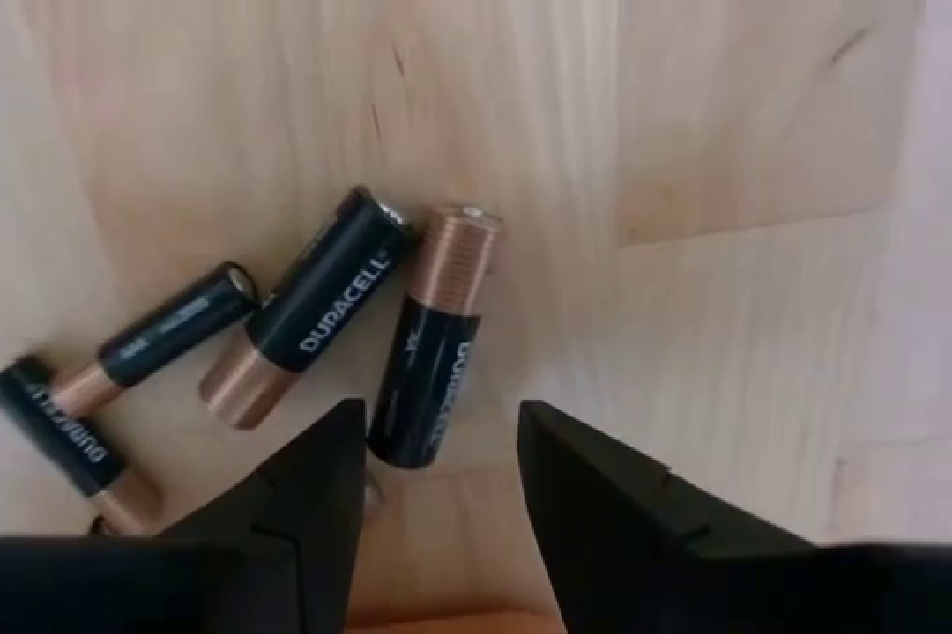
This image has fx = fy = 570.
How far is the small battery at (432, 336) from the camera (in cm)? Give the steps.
Physical size ≈ 1.3 cm
Opposite edges: (396, 326), (471, 347)
Size in the image = √((471 − 396)² + (347 − 326)²) = 78 px
Distance from the camera = focal length × physical size ÷ size in the image = 570 × 1.3 ÷ 78 = 9.5 cm
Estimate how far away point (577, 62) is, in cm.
9.2
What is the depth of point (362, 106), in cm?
9.4
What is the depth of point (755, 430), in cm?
11.7
